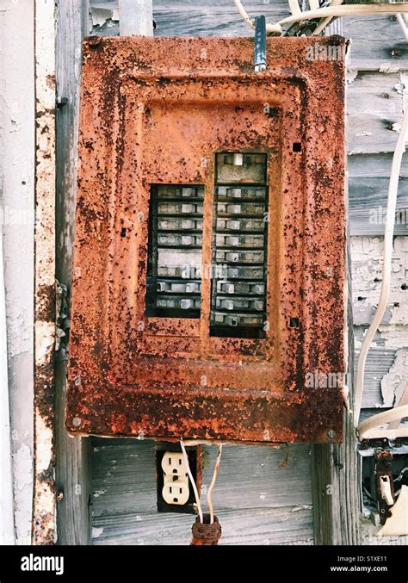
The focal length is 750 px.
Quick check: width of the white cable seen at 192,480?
0.006 m
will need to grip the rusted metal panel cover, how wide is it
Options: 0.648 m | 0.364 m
0.364 m
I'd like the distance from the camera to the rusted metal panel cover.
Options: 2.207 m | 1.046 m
1.046 m
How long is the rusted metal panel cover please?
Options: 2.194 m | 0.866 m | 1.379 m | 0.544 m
0.544 m
